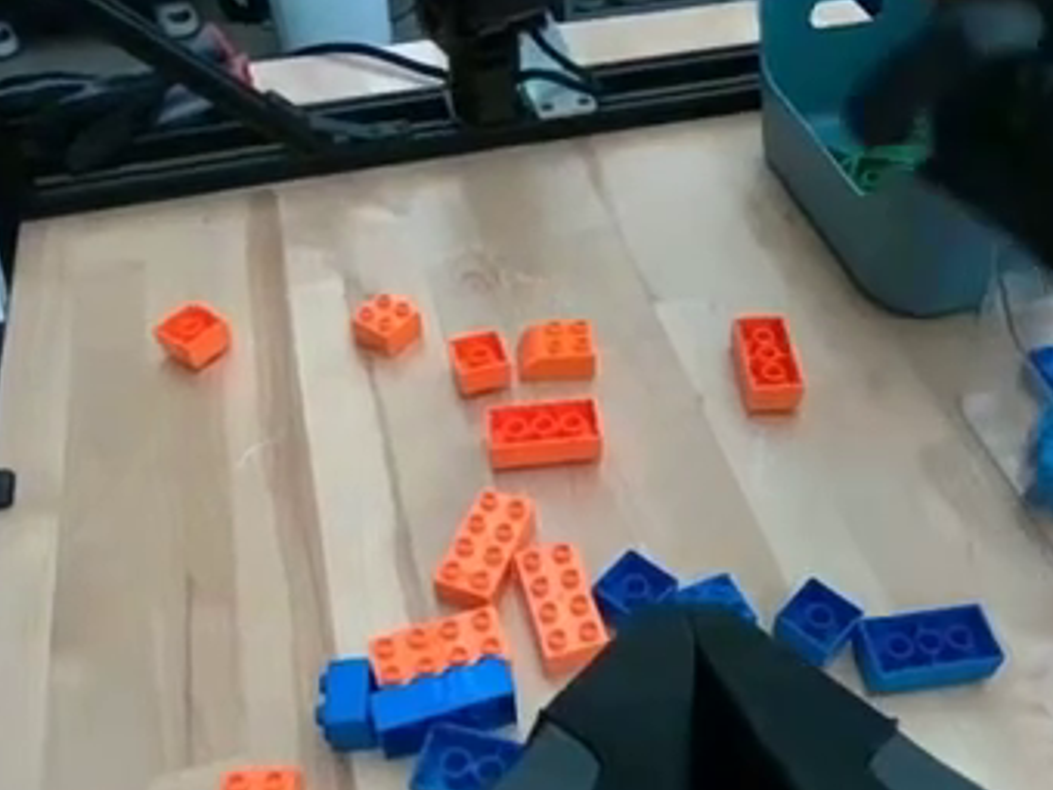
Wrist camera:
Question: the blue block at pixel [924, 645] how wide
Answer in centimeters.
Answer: 4cm

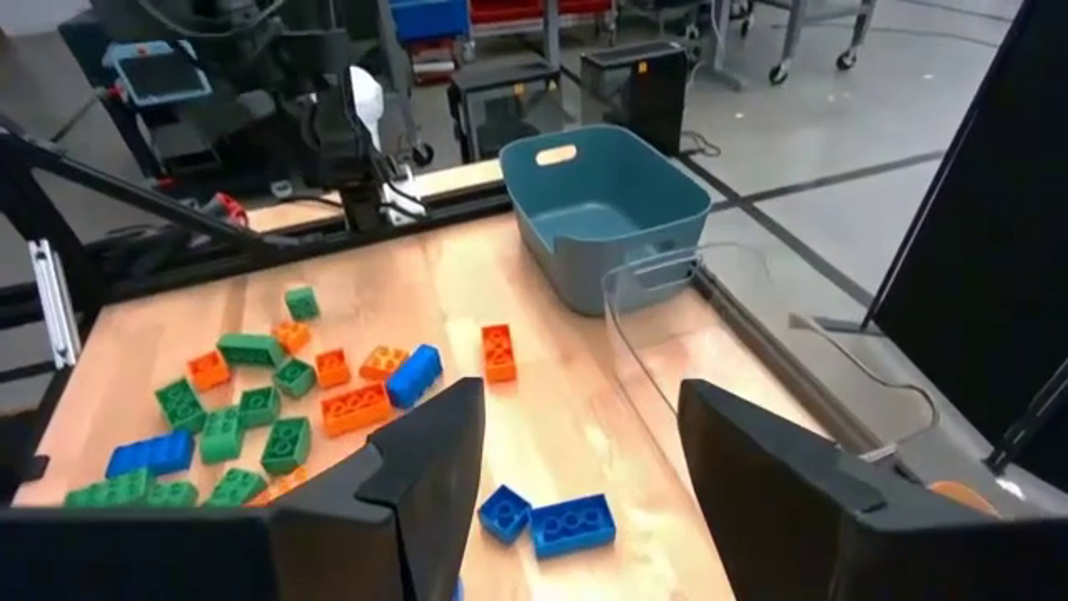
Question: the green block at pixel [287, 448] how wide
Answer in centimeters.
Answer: 4cm

